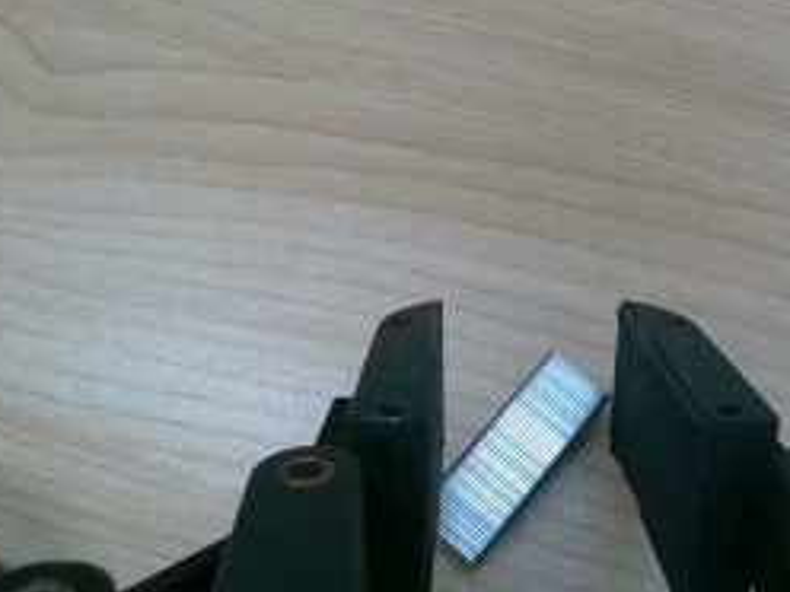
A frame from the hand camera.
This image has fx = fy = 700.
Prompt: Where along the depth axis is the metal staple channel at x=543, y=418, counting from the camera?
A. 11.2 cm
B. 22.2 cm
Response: A

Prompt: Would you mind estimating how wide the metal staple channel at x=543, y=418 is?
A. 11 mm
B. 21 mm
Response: A

